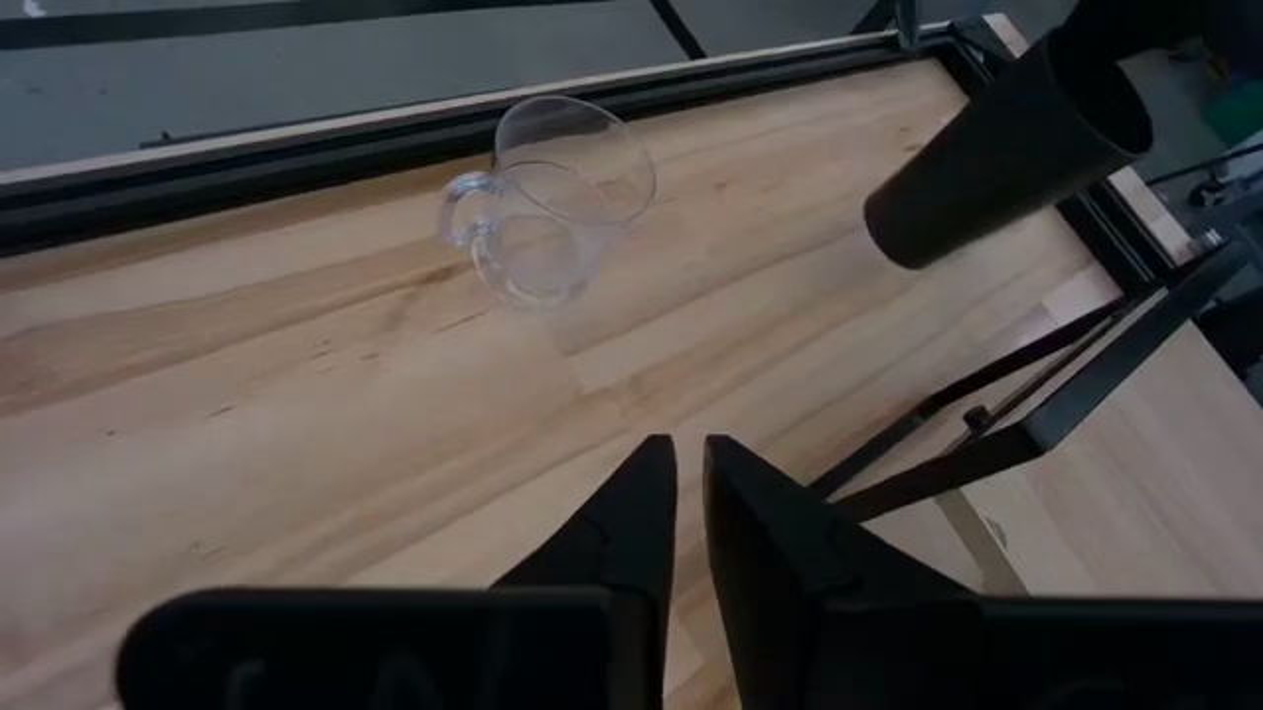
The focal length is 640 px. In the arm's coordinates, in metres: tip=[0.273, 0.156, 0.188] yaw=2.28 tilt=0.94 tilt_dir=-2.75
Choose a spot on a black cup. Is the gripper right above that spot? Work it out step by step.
Black cup: at (1054, 129)
Where the gripper would land: (483, 624)
Error right in the image ≈ 0.217 m
Error up in the image ≈ 0.209 m
Image right, in the arm's axes = (cos(yaw), sin(yaw)) = (cos(2.28), sin(2.28)) = (-0.651, 0.759)
Image up, in the arm's axes = (-sin(yaw), cos(yaw)) = (-0.759, -0.651)
Move = error right × image right + error up × image up = 0.217 × (-0.651, 0.759) + 0.209 × (-0.759, -0.651) = (-0.300, 0.029) m
New position = tip + move = (0.273, 0.156) + (-0.300, 0.029) = (-0.027, 0.185) m
Distance to move = √((-0.300)² + 0.029²) = 0.301 m
Lined up (within 0.02 m)? 0.301 ≥ 0.02, so no
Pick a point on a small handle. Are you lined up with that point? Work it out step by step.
Small handle: at (476, 180)
Where the gripper would land: (483, 624)
Error right in the image ≈ -0.037 m
Error up in the image ≈ 0.160 m
Image right, in the arm's axes = (cos(yaw), sin(yaw)) = (cos(2.28), sin(2.28)) = (-0.651, 0.759)
Image up, in the arm's axes = (-sin(yaw), cos(yaw)) = (-0.759, -0.651)
Move = error right × image right + error up × image up = -0.037 × (-0.651, 0.759) + 0.160 × (-0.759, -0.651) = (-0.097, -0.132) m
New position = tip + move = (0.273, 0.156) + (-0.097, -0.132) = (0.176, 0.024) m
Distance to move = √((-0.097)² + (-0.132)²) = 0.164 m
Lined up (within 0.02 m)? 0.164 ≥ 0.02, so no
